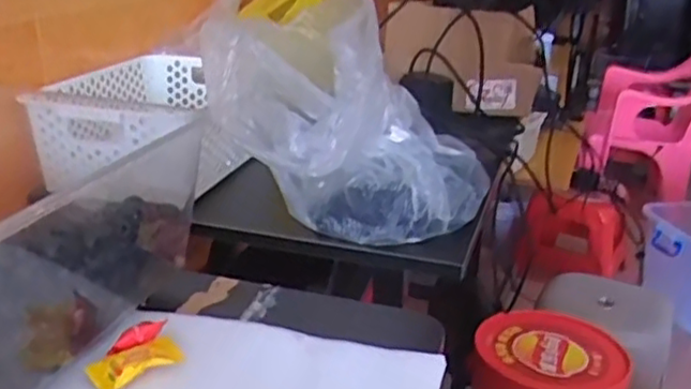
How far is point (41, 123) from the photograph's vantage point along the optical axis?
77.4cm

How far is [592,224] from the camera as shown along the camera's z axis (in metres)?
2.441

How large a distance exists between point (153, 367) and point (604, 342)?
1.068 meters

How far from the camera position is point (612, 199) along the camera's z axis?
2.421 meters

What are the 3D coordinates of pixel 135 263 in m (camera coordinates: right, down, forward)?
(-0.158, 0.052, 0.532)

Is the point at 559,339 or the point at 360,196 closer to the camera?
the point at 360,196

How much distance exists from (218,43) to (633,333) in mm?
1241

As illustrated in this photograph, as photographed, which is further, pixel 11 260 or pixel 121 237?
pixel 121 237

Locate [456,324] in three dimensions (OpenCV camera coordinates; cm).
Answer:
(23.3, 27.2, 151.2)

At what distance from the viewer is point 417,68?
118.2 centimetres

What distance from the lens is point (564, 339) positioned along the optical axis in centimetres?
138.7

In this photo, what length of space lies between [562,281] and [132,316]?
4.362ft

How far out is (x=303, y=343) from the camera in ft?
1.672

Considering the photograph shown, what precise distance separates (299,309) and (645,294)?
1.330 meters

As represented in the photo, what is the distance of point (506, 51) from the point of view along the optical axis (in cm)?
112.4

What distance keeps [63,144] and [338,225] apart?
1.029 feet

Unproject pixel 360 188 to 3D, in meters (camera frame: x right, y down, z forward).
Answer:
(0.014, -0.006, 0.694)

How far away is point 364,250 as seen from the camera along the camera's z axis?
712 millimetres

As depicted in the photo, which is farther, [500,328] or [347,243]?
[500,328]

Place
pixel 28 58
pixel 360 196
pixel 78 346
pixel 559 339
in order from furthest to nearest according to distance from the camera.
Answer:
pixel 559 339, pixel 28 58, pixel 360 196, pixel 78 346

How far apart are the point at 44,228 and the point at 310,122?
13.62 inches

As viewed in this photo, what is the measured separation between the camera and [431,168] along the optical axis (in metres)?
0.706

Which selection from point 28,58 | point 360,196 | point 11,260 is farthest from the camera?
point 28,58
